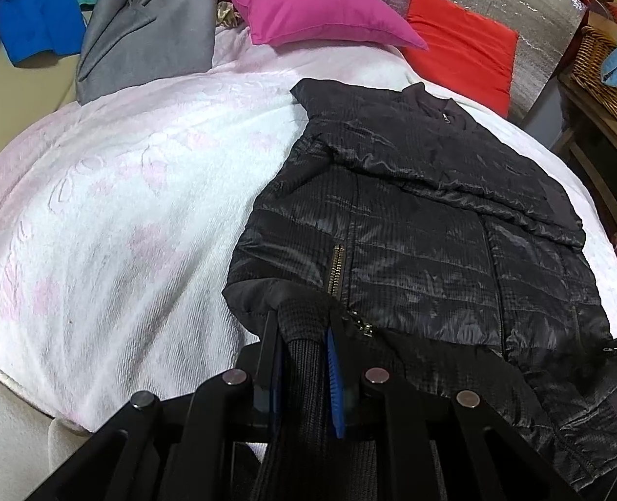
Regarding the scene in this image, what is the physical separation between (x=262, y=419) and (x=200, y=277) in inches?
7.02

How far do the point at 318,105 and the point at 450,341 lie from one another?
30.6 centimetres

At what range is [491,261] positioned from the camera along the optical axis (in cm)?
27.9

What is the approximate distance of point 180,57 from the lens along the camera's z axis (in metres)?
0.409

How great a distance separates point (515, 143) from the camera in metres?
0.559

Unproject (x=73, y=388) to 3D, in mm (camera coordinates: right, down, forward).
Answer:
(-189, 115, 167)

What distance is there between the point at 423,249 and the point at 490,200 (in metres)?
0.138

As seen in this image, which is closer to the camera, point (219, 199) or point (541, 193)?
point (219, 199)

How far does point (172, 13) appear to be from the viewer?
1.275 feet

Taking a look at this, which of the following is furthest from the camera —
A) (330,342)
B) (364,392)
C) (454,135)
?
(454,135)

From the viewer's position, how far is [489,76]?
0.662 m

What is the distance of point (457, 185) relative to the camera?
302mm

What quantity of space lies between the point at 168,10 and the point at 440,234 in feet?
1.998

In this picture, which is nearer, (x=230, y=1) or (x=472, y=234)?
(x=472, y=234)

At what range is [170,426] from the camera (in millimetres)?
62

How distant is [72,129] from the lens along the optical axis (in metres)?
0.306

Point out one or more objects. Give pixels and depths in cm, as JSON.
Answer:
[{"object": "red cushion", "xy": [461, 43], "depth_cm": 64.9}, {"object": "white bedspread", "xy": [114, 210], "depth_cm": 24.8}, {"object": "black puffer jacket", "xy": [421, 220], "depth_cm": 29.4}]

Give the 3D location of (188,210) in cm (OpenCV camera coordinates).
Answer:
(-11.2, -3.7, 26.2)
